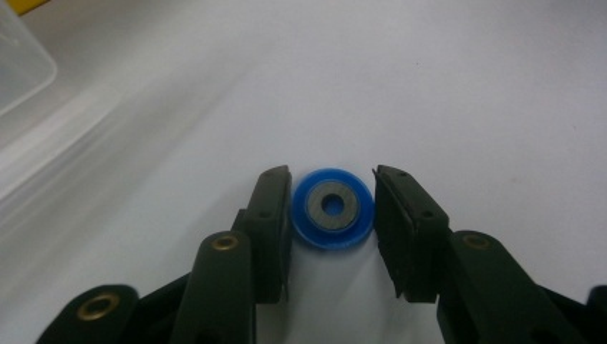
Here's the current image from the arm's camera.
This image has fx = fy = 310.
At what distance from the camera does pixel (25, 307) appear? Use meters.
roughly 0.095 meters

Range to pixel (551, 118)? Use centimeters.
roughly 14.3 centimeters

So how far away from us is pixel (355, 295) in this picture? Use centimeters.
roughly 10.3 centimeters

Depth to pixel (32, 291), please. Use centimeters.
roughly 9.7 centimeters

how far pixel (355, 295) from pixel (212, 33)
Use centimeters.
roughly 13.7 centimeters

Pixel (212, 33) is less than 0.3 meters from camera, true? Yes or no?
yes

